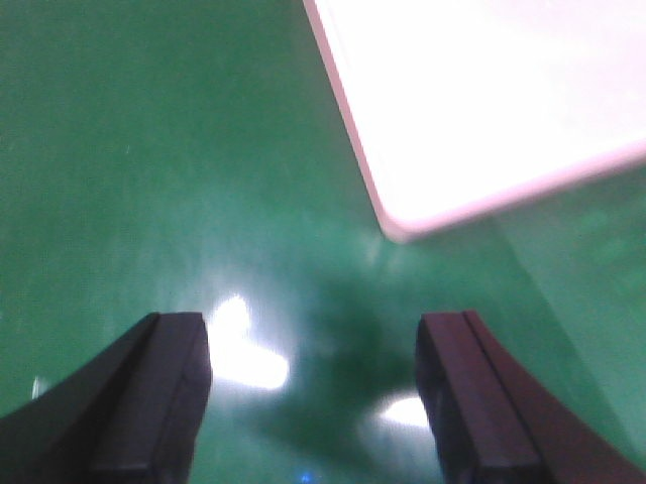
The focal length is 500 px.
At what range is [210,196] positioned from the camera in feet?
1.067

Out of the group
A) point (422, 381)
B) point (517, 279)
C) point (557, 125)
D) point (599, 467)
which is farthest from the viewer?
point (557, 125)

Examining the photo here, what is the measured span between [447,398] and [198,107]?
29.2cm

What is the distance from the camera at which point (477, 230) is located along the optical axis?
308mm

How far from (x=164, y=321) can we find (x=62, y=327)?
24.0 centimetres

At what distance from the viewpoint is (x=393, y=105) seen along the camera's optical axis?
0.345 m

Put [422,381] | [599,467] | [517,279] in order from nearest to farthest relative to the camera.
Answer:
1. [599,467]
2. [422,381]
3. [517,279]

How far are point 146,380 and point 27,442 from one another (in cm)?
2.5

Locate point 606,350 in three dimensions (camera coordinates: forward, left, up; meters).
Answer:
(0.285, -0.167, -0.075)

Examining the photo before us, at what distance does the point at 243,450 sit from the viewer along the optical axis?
28.6 centimetres

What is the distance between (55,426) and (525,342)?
273 millimetres

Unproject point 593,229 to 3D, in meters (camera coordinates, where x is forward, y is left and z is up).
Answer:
(0.302, -0.169, -0.006)

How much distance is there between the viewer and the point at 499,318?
0.294 metres

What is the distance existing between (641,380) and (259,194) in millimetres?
247

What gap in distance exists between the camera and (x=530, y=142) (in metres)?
0.332

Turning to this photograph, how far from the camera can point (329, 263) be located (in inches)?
12.18

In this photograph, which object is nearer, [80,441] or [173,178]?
[80,441]

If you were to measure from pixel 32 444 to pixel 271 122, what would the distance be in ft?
0.933

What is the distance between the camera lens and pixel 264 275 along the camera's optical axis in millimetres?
310

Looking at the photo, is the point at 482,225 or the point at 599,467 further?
the point at 482,225

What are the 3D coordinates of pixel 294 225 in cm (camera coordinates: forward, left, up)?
(31.7, 1.1, -0.4)

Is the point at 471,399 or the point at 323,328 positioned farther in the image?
the point at 323,328

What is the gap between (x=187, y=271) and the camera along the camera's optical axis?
0.314 m
